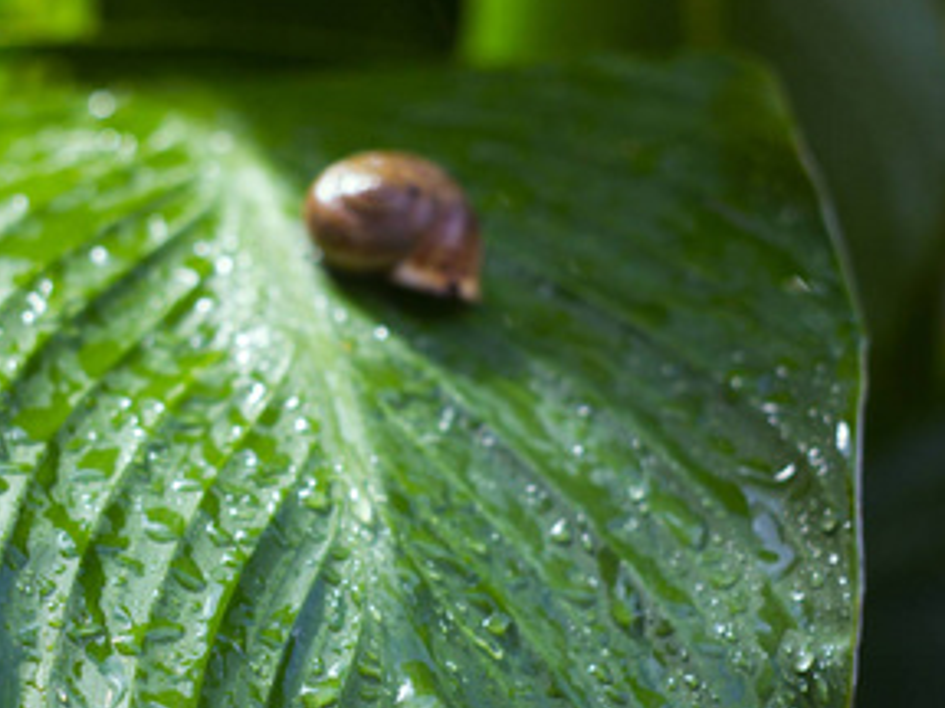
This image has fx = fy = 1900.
the snail shell seen at 398,224 depth value - 252 mm
the snail shell seen at 398,224 span - 26 mm
